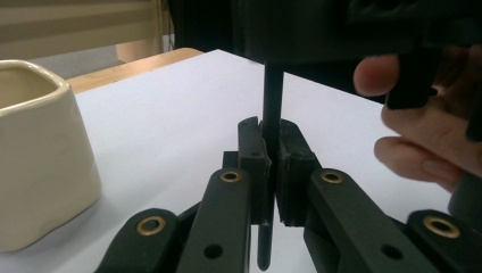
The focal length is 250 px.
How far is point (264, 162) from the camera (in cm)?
8.0
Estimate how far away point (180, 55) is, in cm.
58.0
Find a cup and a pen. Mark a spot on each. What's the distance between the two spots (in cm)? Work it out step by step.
Cup: at (39, 158), depth ~ 15.5 cm
Pen: at (272, 107), depth ~ 8.7 cm
Difference in the image plane ~ 14.1 cm
Depth difference = 15.5 - 8.7 = 6.8 cm
Total distance = sqrt(difference in the image plane**2 + depth difference**2) = sqrt(14.1**2 + 6.8**2) = 15.7 cm
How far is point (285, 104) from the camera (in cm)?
40.2
